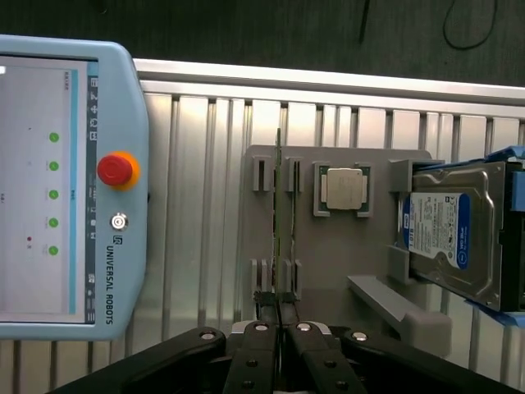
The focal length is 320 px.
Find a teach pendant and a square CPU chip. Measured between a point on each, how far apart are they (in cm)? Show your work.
Teach pendant: at (49, 189), depth ≈ 31.5 cm
Square CPU chip: at (344, 189), depth ≈ 34.1 cm
Offset in the image plane ≈ 29.6 cm
Depth offset = 34.1 − 31.5 = 2.6 cm
Distance = √(offset in the image plane² + depth offset²) = √(29.6² + 2.6²) = 29.7 cm
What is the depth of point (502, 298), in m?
0.21
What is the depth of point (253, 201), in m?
0.35
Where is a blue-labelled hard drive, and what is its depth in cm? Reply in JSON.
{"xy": [447, 234], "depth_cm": 26.6}
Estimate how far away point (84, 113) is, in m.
0.31
